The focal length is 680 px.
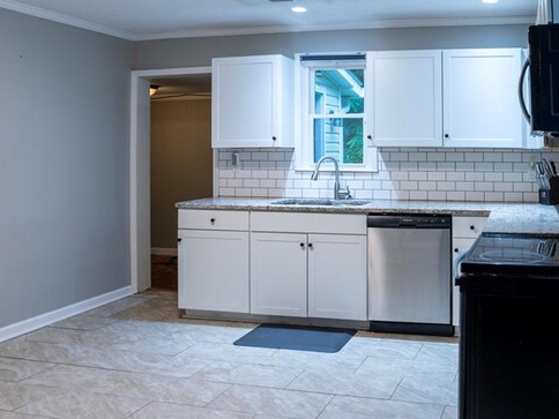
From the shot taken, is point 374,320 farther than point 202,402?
Yes

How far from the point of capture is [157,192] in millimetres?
8638

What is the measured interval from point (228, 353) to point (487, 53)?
2.75m

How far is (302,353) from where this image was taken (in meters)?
4.26

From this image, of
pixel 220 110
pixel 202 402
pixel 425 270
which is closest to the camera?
pixel 202 402

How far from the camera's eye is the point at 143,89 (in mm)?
6139

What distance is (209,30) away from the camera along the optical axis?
5.74m

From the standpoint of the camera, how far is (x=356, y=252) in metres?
4.77

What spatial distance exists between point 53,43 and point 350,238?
2616 mm

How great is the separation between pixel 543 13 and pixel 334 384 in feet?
6.87

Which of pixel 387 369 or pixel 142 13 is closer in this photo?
pixel 387 369

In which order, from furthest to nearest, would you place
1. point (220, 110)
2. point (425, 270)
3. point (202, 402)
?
point (220, 110), point (425, 270), point (202, 402)

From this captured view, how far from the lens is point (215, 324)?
5.04m

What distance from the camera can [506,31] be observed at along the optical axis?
16.7 feet

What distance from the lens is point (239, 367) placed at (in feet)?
13.0

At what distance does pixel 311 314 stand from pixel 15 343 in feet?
6.59

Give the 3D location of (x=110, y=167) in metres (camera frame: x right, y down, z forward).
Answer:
(-1.42, -0.35, 5.80)

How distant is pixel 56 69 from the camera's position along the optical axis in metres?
5.13

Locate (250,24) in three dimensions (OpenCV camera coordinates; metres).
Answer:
(-0.23, -1.47, 5.49)

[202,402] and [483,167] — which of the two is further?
[483,167]

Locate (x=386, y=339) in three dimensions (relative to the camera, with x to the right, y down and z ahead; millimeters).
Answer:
(716, 875, 4566)

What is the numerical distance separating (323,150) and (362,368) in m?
2.19

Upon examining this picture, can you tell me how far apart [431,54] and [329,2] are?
2.74 feet
